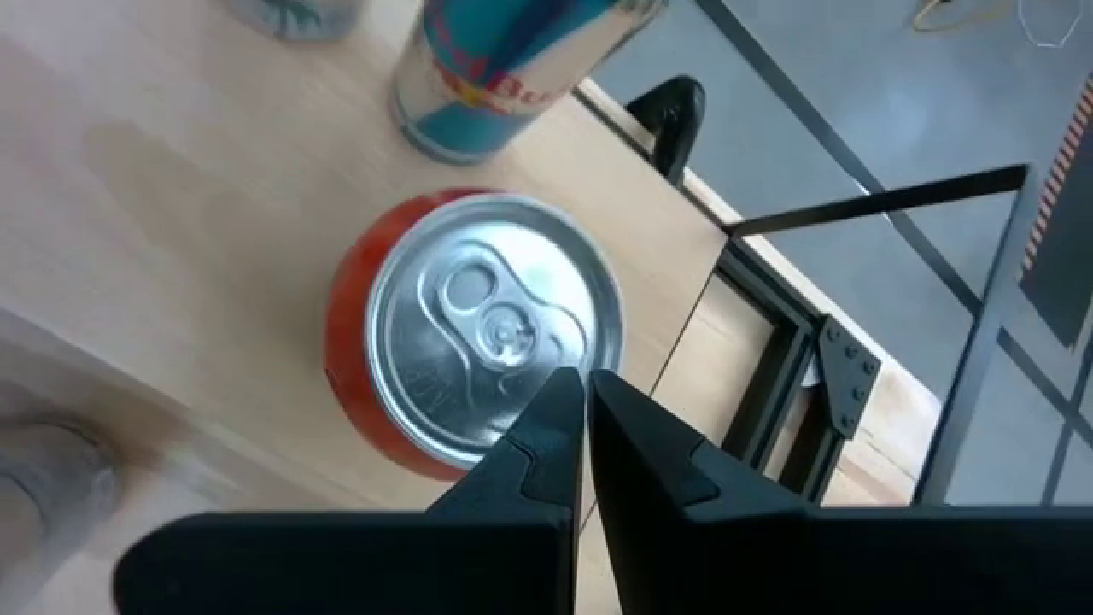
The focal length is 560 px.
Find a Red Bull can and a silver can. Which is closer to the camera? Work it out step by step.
Red Bull can: at (499, 57), depth ≈ 14.4 cm
Silver can: at (496, 304), depth ≈ 12.4 cm
Depths: 12.4 < 14.4
Closer: silver can
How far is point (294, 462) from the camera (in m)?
0.20
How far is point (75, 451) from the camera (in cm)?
18.6
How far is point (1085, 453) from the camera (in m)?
2.17
